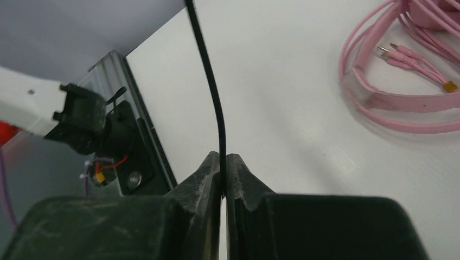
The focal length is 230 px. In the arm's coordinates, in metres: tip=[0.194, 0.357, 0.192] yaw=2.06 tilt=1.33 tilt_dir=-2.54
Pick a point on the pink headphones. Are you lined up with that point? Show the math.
Pink headphones: pixel (422, 15)
Spot straight below the gripper: (283, 197)
Error right in the picture: about 0.191 m
Error up in the picture: about 0.189 m
Picture right, in the arm's axes = (cos(yaw), sin(yaw)) = (cos(2.06), sin(2.06)) = (-0.470, 0.883)
Picture up, in the arm's axes = (-sin(yaw), cos(yaw)) = (-0.883, -0.470)
Move = error right * picture right + error up * picture up = 0.191 * (-0.470, 0.883) + 0.189 * (-0.883, -0.470) = (-0.257, 0.080) m
New position = tip + move = (0.194, 0.357) + (-0.257, 0.080) = (-0.063, 0.437) m
Length of the move = sqrt((-0.257)^2 + 0.080^2) = 0.269 m
Lined up (within 0.02 m)? 0.269 >= 0.02, so no
